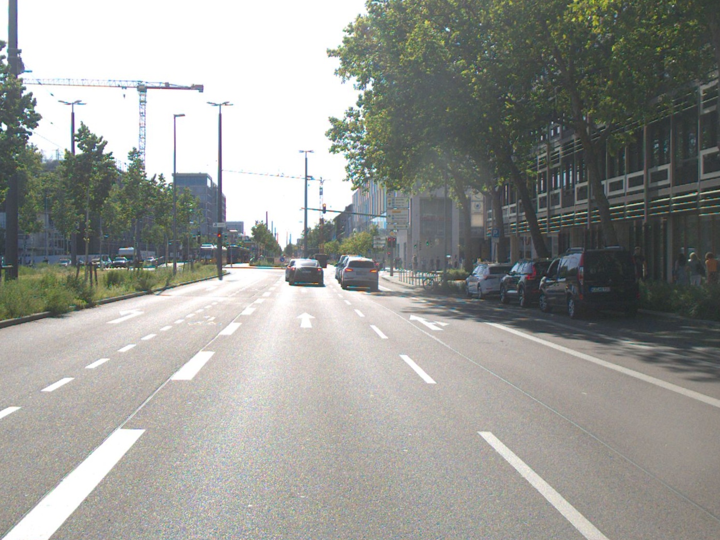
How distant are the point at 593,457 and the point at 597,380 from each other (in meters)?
4.58

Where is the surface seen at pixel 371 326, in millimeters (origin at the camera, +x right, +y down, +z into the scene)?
(259, 1174, 18287)

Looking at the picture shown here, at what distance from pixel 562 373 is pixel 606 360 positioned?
82.5 inches

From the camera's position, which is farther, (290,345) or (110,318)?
(110,318)

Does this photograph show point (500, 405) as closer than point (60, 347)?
Yes

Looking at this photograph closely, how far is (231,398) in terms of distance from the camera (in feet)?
28.8

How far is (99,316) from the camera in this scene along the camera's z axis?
18914 millimetres

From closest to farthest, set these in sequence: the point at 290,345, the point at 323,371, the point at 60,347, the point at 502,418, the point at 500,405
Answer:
the point at 502,418 < the point at 500,405 < the point at 323,371 < the point at 60,347 < the point at 290,345

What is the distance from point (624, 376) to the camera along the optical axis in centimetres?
1150

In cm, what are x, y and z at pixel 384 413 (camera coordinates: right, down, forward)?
(23, 131, 808)

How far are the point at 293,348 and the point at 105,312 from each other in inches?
353

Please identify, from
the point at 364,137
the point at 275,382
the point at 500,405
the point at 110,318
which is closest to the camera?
the point at 500,405

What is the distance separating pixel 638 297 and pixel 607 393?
1382cm

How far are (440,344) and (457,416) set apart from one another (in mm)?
6783

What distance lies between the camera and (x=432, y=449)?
6.64 m

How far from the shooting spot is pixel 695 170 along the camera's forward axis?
3729cm

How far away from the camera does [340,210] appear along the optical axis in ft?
247

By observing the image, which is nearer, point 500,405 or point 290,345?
point 500,405

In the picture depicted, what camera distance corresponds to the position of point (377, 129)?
44.7 meters

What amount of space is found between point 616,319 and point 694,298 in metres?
2.83

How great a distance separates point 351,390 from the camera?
963 centimetres

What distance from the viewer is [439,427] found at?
7550mm

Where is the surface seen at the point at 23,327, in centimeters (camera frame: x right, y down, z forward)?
(-651, 107, 1594)
